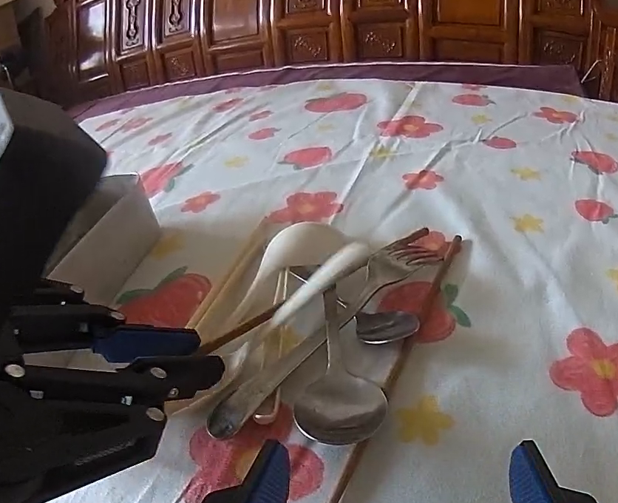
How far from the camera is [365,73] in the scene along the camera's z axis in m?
1.063

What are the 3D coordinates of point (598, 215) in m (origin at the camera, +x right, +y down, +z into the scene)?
(0.216, -0.036, 0.296)

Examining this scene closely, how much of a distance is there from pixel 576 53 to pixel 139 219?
113.1 centimetres

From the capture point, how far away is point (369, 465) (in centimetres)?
17.9

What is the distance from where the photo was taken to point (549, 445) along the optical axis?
166 millimetres

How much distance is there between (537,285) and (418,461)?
0.448 feet

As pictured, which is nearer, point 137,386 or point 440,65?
point 137,386

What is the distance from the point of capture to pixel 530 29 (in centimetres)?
99.3

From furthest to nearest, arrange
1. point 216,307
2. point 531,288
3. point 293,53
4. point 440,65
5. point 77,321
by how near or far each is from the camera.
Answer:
1. point 293,53
2. point 440,65
3. point 216,307
4. point 531,288
5. point 77,321

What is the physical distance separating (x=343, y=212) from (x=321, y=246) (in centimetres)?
7.1

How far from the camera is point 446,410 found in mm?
194

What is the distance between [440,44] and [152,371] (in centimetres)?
119.3

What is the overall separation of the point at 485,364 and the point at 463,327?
0.090 ft

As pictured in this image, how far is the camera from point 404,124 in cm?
47.2

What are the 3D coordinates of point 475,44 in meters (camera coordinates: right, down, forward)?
(0.408, -0.572, 1.075)

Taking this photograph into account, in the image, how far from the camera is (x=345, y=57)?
4.068 ft

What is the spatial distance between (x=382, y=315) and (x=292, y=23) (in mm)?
1249

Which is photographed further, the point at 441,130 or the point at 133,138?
the point at 133,138

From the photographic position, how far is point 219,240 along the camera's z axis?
1.141 ft

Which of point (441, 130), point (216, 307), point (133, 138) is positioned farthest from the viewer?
point (133, 138)

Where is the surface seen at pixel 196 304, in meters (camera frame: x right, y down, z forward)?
(-0.074, 0.032, 0.291)

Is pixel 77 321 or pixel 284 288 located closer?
pixel 77 321

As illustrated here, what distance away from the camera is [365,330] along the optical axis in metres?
0.239
